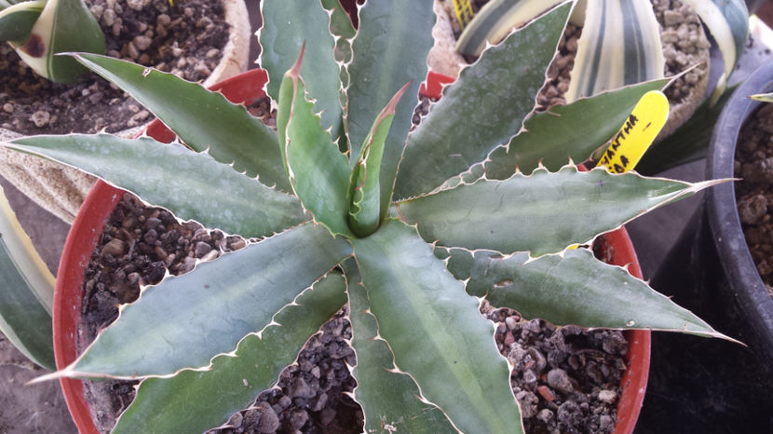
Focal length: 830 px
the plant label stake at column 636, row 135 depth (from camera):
43.5 centimetres.
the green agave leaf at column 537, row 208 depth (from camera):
36.3 centimetres.
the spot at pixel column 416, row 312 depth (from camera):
34.1 centimetres.
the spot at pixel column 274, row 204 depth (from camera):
38.6 centimetres.
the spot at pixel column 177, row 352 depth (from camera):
31.8 centimetres.
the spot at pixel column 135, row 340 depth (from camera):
31.4 centimetres.
